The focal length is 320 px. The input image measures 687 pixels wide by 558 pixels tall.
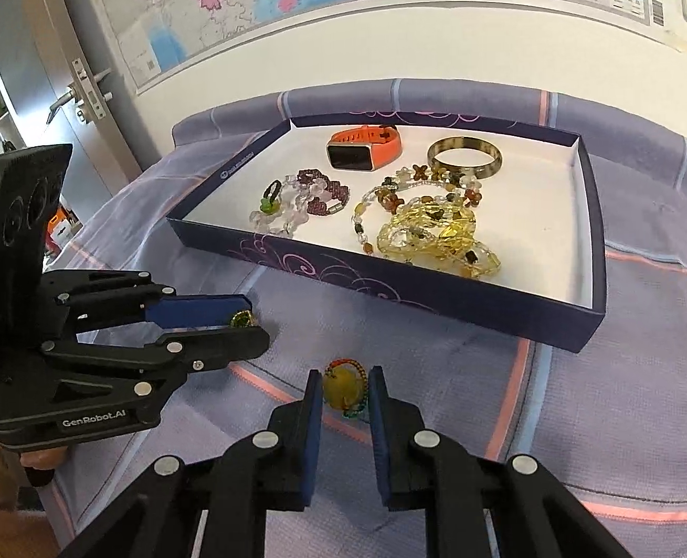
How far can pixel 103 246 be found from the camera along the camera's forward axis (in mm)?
316

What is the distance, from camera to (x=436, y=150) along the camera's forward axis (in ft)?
0.82

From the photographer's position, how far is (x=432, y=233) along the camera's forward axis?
0.17 meters

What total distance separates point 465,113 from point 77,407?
14.79 inches

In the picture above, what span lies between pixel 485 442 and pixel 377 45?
391 mm

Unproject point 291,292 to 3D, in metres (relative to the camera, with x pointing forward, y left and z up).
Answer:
(0.186, 0.031, -0.008)

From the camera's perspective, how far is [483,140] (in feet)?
0.78

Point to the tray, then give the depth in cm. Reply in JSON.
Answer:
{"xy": [446, 299], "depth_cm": 14.0}

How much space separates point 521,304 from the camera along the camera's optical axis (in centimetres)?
11.7

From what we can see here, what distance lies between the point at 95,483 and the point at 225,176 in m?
0.27

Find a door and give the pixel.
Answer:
(58,95)

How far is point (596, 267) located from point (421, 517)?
13.2cm

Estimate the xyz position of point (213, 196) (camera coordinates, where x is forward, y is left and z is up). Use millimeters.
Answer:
(269, 118, 76)

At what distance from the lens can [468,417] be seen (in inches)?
4.52

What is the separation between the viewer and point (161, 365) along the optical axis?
0.345 feet

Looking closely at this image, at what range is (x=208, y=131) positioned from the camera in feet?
1.65

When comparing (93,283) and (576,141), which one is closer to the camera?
(93,283)

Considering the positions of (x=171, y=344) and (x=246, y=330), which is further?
(x=246, y=330)

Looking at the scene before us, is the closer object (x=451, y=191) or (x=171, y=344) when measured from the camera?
(x=171, y=344)
